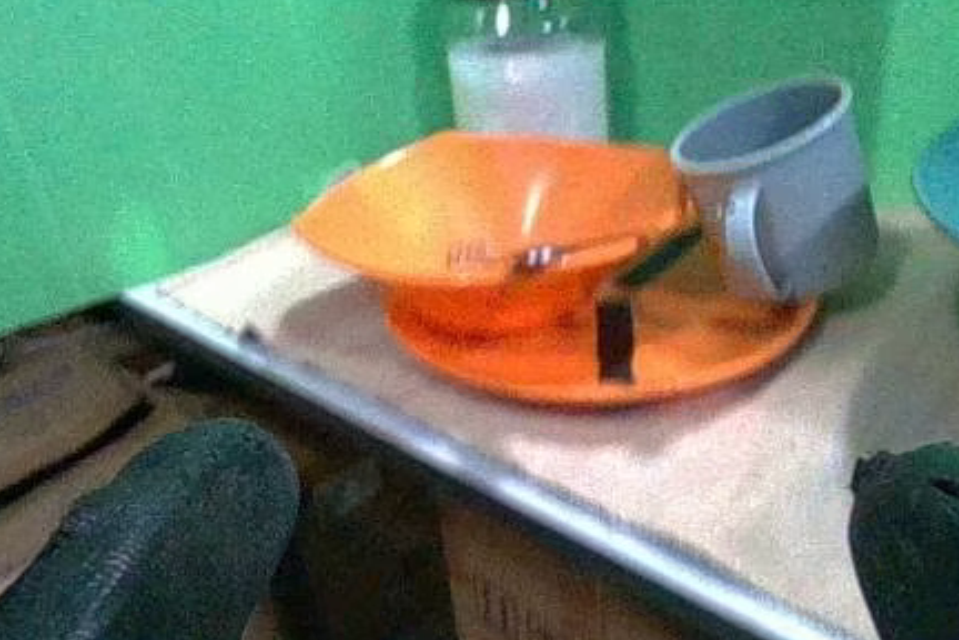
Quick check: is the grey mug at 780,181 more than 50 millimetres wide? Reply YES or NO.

YES

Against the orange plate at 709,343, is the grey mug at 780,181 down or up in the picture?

up

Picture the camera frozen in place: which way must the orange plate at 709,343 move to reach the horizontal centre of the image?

left

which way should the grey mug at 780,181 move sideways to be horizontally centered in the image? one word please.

left

